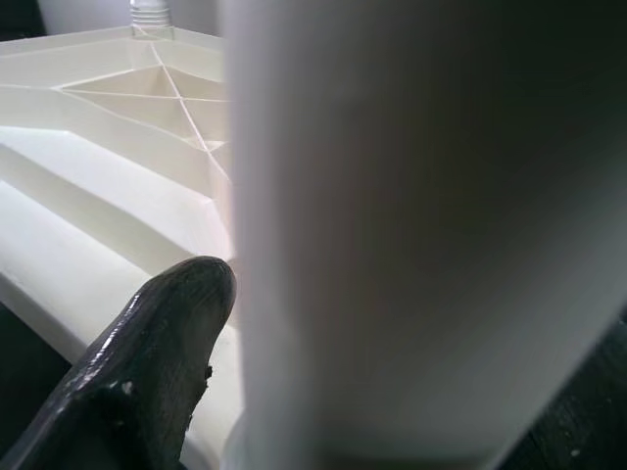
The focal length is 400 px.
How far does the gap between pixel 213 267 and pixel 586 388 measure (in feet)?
0.22

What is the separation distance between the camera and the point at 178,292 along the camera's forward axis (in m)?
0.07

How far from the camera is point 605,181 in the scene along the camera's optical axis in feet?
0.26

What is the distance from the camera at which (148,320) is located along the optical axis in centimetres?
6.5

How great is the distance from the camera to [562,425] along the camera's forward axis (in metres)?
0.06

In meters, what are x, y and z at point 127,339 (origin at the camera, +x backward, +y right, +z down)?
(-0.061, -0.029, 0.017)

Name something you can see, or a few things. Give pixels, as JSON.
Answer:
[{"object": "leg", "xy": [410, 225]}]

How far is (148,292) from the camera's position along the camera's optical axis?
7.0 cm

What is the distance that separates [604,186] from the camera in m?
0.08

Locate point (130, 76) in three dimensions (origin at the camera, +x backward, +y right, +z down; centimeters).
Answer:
(-37.7, -17.7, -14.8)

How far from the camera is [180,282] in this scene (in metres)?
0.07

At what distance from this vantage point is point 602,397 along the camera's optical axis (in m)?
0.06
